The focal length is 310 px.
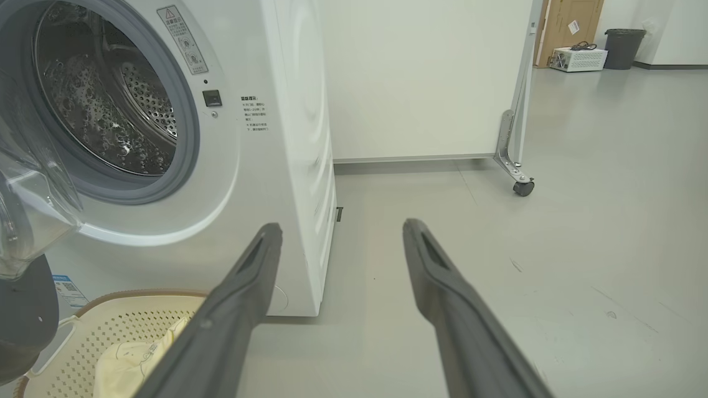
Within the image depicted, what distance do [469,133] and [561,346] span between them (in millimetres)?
705

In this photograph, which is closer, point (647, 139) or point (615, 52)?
point (647, 139)

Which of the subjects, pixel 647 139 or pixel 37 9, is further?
pixel 647 139

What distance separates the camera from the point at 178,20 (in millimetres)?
348

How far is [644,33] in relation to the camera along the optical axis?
2.41 metres

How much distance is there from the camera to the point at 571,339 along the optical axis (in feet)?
1.92

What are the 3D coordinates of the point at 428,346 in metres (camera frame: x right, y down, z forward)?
(0.138, 0.275, 0.587)

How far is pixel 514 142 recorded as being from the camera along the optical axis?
3.603ft

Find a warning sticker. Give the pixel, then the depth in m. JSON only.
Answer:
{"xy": [182, 38], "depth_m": 0.359}

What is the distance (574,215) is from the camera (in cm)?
89.4

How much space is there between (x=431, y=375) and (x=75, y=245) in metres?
0.68

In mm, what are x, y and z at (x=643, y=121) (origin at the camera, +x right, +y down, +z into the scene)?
(1373, -366, 1456)

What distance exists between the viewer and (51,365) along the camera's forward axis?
45.9cm

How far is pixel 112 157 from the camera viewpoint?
1.682 ft

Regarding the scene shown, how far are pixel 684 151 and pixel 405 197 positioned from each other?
112.4 centimetres

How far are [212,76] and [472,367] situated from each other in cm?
42.3

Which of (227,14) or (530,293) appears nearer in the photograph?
(227,14)

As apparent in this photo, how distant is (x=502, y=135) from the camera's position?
3.532 ft
